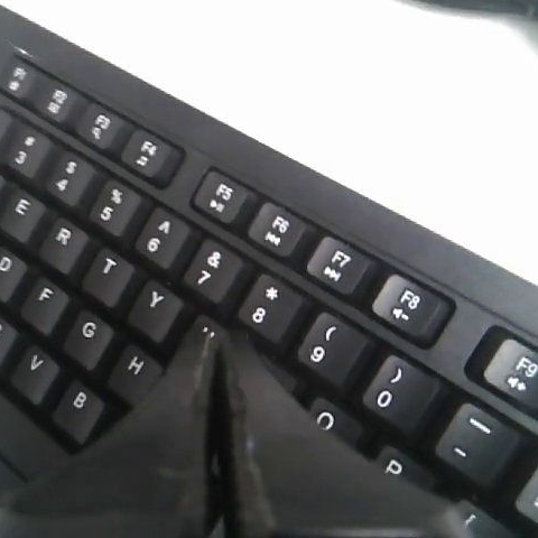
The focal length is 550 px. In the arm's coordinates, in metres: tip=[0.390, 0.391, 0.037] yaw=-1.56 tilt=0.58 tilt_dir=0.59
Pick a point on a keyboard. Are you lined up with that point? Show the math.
Keyboard: pixel (57, 219)
Where the gripper would land: (252, 384)
Error right in the picture ~ -0.066 m
Error up in the picture ~ 0.048 m
Picture right, in the arm's axes = (cos(yaw), sin(yaw)) = (cos(-1.56), sin(-1.56)) = (0.011, -1.000)
Picture up, in the arm's axes = (-sin(yaw), cos(yaw)) = (1.000, 0.011)
Move = error right * picture right + error up * picture up = -0.066 * (0.011, -1.000) + 0.048 * (1.000, 0.011) = (0.047, 0.067) m
New position = tip + move = (0.390, 0.391) + (0.047, 0.067) = (0.437, 0.458) m
Distance to move = sqrt(0.047**2 + 0.067**2) = 0.082 m
Lined up (within 0.02 m)? 0.082 >= 0.02, so no
